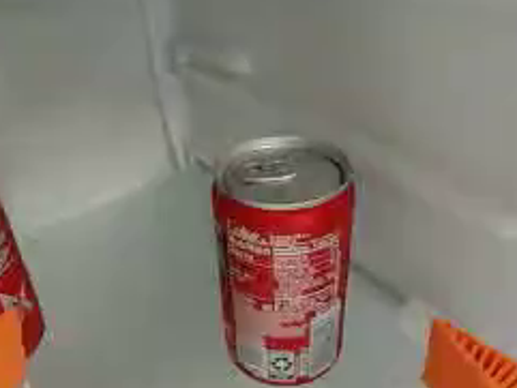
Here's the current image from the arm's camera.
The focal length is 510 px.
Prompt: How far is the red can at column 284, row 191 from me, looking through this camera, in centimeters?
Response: 18.9

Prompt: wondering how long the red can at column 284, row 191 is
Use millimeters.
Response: 110

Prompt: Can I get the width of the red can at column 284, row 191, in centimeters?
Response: 5.0

